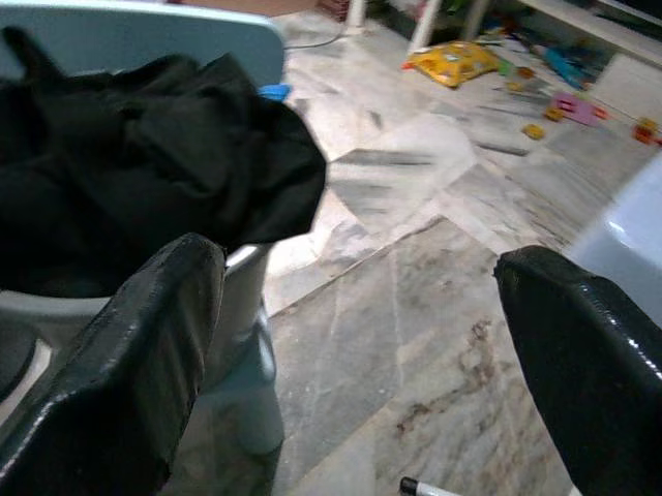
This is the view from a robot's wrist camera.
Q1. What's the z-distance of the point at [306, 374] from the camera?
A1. Somewhere near 85.5 cm.

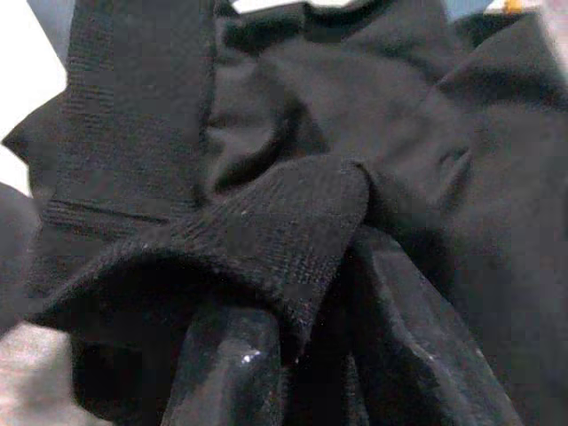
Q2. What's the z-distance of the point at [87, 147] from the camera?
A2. Somewhere near 9.6 cm.

